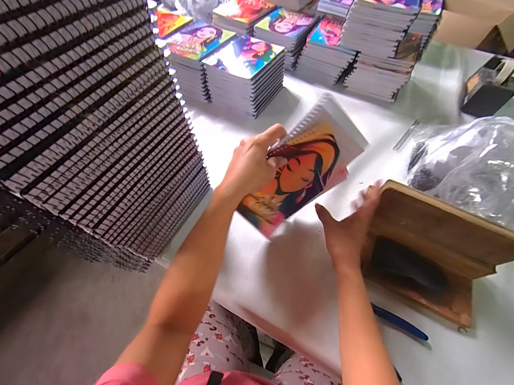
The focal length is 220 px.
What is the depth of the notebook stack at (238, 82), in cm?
65.2
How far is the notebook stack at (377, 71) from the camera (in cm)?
69.5
